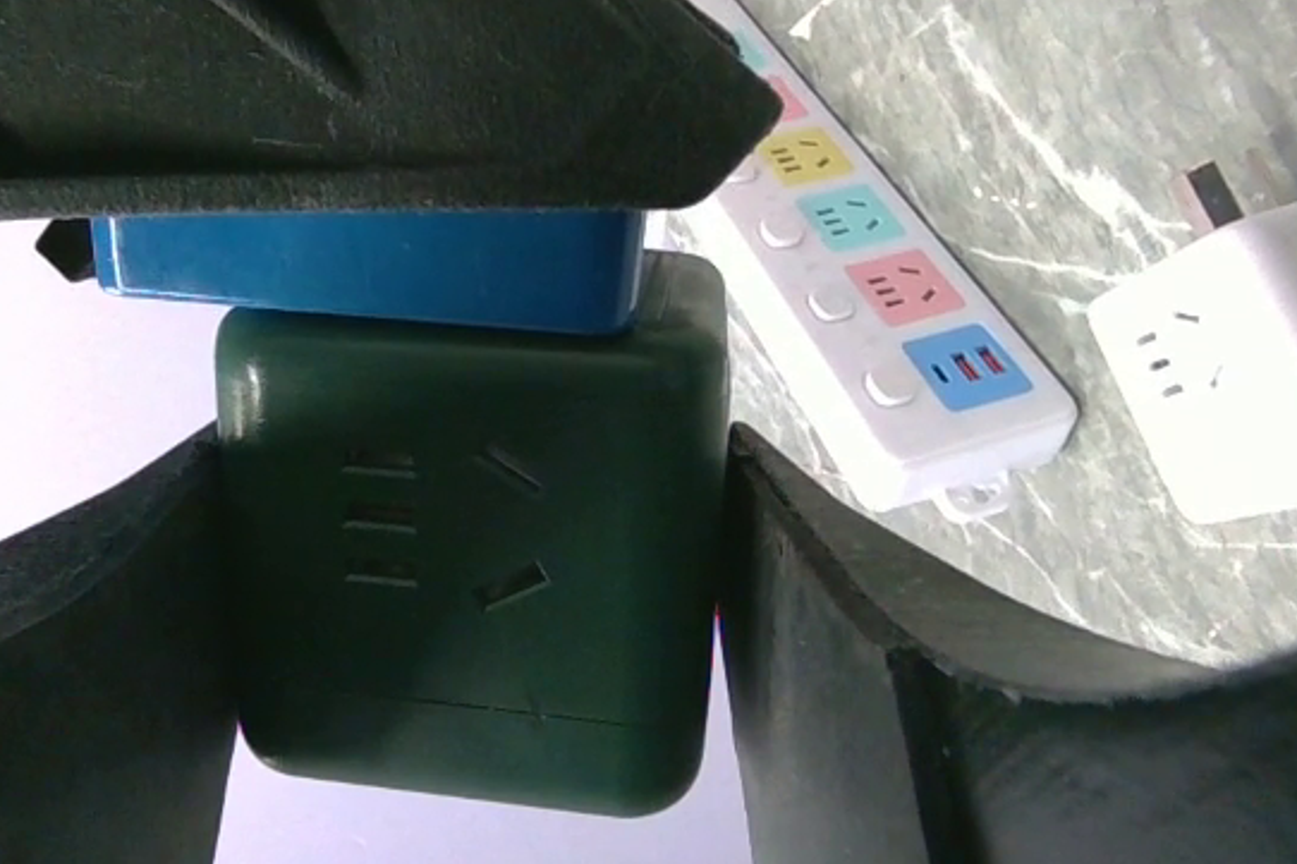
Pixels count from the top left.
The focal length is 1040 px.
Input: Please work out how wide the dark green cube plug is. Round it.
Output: 2 inches
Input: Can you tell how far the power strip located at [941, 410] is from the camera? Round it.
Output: 14 inches
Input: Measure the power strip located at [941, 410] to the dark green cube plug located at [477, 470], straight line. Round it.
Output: 11 inches
